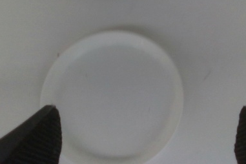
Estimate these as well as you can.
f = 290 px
Estimate how much forward motion is left before the fingertips draw level with the white bowl seen at (x=113, y=92). Use meters. Use a full sentence. -> The axial distance from the jaws to the white bowl seen at (x=113, y=92) is 0.25 meters.
how far left-right is the white bowl seen at (x=113, y=92) relative to the hand
Use meters. Use a full sentence. -> Measured sideways from the fingers, the position of the white bowl seen at (x=113, y=92) is 0.04 meters left.
